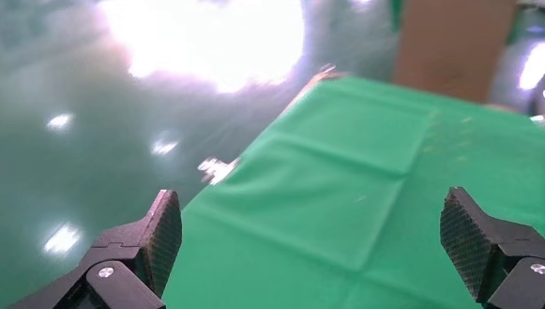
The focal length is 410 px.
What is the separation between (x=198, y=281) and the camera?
59.0cm

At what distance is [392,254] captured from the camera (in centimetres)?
63.5

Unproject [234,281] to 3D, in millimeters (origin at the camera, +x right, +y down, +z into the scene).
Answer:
(-55, 187, 591)

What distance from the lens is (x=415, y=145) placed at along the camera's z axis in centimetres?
86.4

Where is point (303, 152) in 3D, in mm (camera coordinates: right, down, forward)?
(64, -3, 837)

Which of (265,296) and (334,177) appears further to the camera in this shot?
(334,177)

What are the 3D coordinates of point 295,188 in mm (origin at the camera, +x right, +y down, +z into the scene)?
(42, 63, 752)

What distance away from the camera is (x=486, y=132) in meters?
0.901

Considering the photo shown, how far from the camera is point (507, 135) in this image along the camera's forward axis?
0.891m

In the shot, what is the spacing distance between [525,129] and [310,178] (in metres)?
0.532

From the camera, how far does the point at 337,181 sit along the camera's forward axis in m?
0.770

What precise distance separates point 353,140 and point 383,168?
10.5 cm

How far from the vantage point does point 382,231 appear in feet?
2.207

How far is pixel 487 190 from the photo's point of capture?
75.5 centimetres

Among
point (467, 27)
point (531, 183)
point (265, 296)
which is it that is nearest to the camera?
point (265, 296)

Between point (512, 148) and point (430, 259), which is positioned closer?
point (430, 259)

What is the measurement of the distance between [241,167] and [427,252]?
368mm

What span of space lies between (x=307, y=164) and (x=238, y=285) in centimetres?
30.5

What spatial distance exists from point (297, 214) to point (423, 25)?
1.132m

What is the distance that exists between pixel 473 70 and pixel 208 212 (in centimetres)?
130.6

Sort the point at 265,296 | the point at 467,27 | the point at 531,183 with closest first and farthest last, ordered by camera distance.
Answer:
the point at 265,296 < the point at 531,183 < the point at 467,27

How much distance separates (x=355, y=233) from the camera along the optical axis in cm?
67.0
